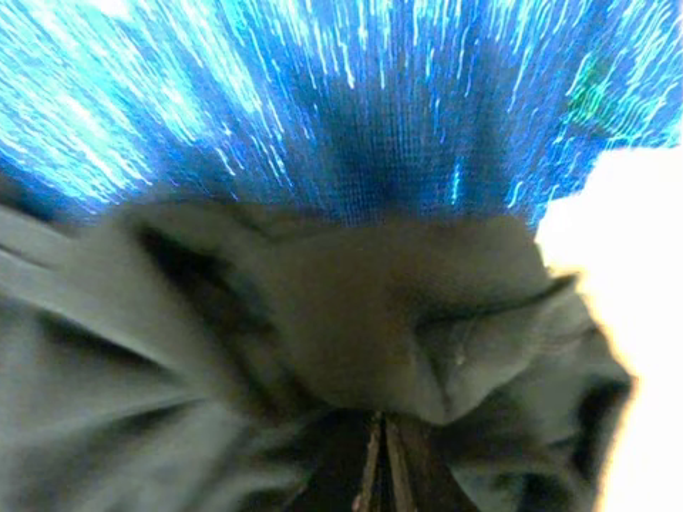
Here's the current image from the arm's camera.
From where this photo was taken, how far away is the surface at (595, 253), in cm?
15.5
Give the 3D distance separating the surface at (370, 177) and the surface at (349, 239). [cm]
1.5
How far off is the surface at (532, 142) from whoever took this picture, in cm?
10.5
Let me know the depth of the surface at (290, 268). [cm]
11.0
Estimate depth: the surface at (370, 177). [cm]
10.7
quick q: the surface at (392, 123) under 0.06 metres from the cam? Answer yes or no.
no
